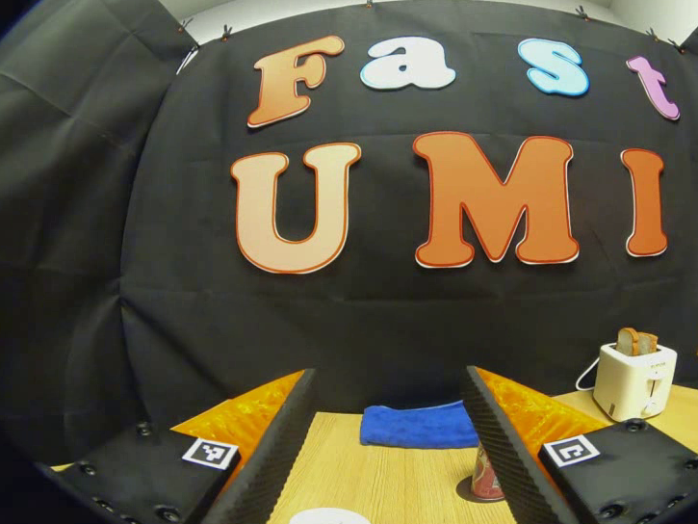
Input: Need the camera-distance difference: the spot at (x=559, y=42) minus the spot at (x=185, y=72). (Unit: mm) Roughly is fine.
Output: -194
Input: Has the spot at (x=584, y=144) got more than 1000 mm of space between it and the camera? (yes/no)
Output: No.
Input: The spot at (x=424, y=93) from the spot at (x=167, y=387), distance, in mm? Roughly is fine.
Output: 1087
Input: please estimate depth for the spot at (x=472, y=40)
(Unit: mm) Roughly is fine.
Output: 633
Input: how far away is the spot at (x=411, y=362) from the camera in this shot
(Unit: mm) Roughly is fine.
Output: 624
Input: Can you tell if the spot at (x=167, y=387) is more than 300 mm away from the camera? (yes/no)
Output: Yes.
